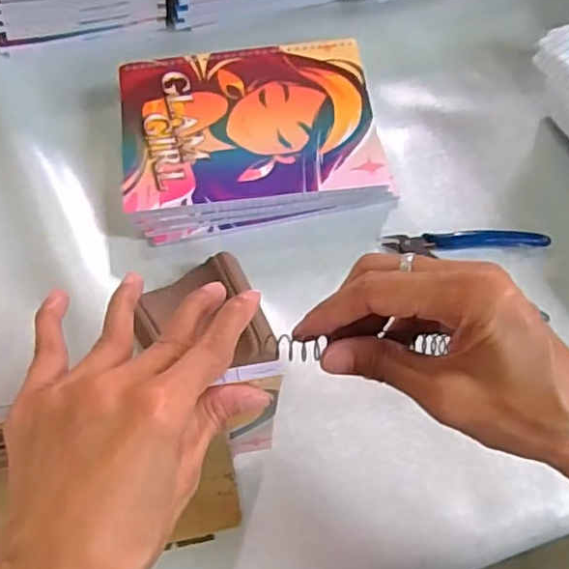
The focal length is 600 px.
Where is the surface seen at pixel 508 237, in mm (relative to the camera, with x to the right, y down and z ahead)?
(170, -33, 491)

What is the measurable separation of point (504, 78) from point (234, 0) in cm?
24.9

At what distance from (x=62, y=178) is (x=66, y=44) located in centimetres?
15.3

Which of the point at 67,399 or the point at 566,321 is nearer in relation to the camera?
the point at 67,399

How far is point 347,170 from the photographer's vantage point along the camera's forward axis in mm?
469

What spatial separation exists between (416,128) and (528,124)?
92 millimetres

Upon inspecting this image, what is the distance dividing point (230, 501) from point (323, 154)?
267mm

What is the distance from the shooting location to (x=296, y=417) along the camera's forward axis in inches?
15.89

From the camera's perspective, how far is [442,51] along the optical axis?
1.895 ft

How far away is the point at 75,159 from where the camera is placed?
19.61 inches

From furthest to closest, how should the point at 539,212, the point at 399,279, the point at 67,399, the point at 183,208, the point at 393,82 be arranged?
the point at 393,82 → the point at 539,212 → the point at 183,208 → the point at 399,279 → the point at 67,399

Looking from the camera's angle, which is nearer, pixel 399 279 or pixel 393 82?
pixel 399 279

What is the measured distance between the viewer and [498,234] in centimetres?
49.3

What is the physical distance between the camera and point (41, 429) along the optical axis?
0.214 m

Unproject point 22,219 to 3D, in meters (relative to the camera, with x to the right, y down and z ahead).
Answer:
(-0.215, -0.051, 0.474)

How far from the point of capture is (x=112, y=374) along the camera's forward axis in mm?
219

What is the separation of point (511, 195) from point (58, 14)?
1.354ft

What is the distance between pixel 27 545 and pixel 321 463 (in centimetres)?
23.0

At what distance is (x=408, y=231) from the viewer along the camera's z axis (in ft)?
1.588

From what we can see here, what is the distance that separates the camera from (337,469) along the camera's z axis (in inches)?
15.44

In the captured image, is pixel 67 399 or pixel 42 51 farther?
pixel 42 51

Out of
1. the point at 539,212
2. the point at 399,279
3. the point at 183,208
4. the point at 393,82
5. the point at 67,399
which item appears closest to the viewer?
the point at 67,399

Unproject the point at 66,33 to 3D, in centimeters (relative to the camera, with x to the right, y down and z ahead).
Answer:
(-19.9, -22.2, 54.6)
